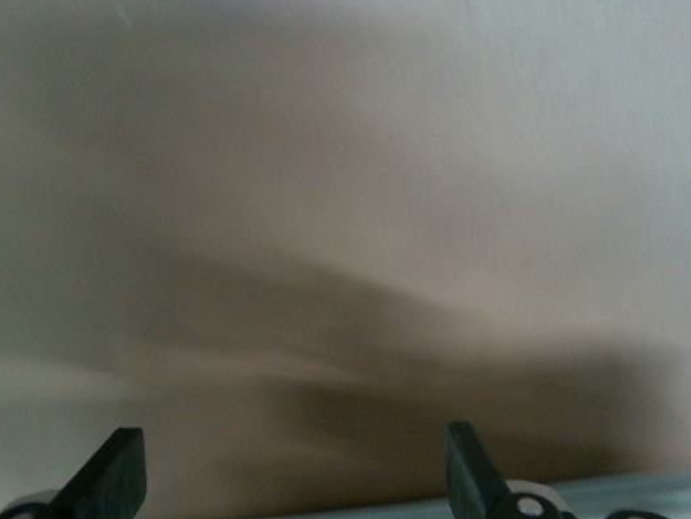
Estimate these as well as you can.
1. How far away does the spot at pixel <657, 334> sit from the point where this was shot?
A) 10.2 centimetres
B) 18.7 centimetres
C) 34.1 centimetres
B
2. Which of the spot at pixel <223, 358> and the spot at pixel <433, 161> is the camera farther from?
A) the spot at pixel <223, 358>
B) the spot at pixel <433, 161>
A
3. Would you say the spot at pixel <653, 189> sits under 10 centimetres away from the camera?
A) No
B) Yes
A
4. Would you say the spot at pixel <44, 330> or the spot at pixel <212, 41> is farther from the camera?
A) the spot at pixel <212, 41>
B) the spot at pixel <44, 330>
B
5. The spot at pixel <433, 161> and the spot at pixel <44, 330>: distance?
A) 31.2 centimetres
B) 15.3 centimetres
B
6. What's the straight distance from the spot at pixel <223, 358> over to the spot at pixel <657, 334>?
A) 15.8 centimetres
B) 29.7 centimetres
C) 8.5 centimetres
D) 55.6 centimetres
A
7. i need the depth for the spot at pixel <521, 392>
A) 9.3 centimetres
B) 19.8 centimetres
B
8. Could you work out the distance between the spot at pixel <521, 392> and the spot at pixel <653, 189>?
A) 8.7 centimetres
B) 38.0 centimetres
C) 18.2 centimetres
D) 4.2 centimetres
A
